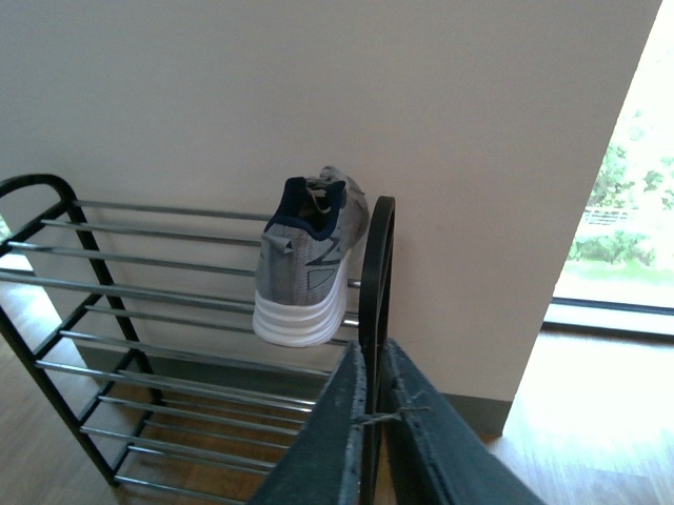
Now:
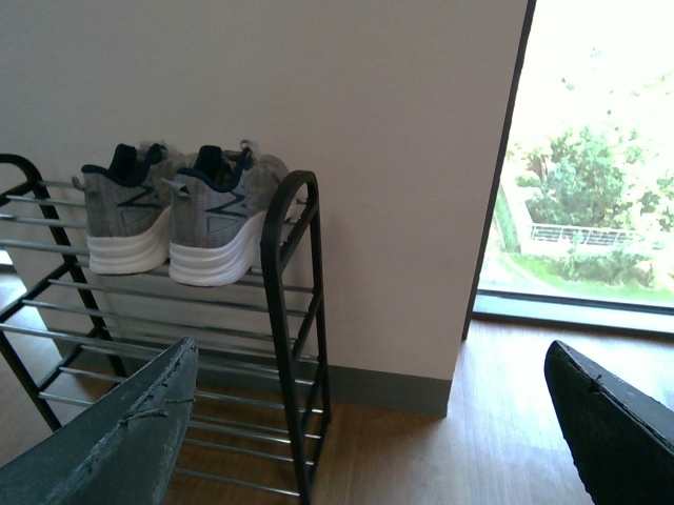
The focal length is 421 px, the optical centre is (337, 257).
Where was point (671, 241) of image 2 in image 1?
[671, 220]
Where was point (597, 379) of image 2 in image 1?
on the gripper
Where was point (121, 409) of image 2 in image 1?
on the gripper
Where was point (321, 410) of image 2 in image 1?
hidden
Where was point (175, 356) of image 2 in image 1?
on the gripper
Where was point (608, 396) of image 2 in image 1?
on the gripper
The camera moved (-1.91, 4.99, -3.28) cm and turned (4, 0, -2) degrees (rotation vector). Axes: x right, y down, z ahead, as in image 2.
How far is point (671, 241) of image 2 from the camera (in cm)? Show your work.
Match in image 1: (671, 220)
Lens distortion: small
With the camera's turn undone = (671, 220) rotated by (-4, 0, 2) degrees = (671, 261)
Shift in y = 261 - 241 = 20 px
Pixels from centre = 261 - 257 = 4 px
Depth = (focal length * move down - pixels from centre * move ahead) / shift = (421 * 4.99 - 4 * (-3.28)) / 20 = (2100.79 - (-13.12)) / 20 = 2113.91 / 20 = 105.7 cm
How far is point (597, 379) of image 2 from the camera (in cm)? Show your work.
Match in image 1: it moves with the camera, so can't triangulate
Depth ~ 8.3 cm
